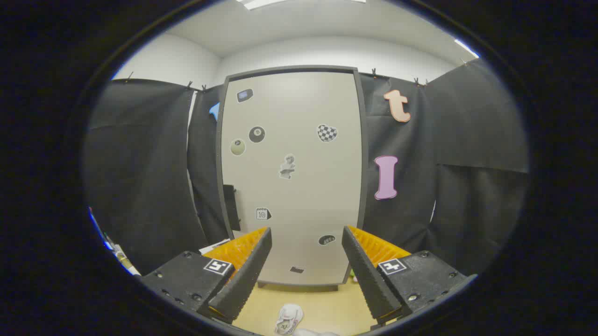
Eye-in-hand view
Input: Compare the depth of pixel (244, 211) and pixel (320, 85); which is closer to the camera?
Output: pixel (320, 85)
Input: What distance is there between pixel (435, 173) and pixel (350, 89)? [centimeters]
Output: 84.1 centimetres
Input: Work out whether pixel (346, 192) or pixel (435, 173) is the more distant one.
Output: pixel (435, 173)
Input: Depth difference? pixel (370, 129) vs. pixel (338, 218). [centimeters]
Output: 53.1 centimetres
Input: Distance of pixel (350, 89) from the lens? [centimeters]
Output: 31.8 centimetres
